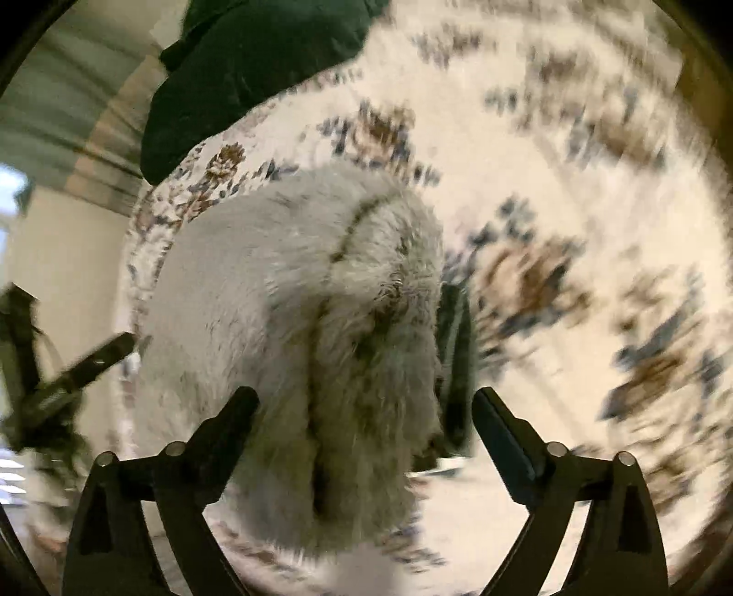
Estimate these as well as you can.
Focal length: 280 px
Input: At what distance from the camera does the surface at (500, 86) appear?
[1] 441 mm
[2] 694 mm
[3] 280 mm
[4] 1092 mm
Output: 3
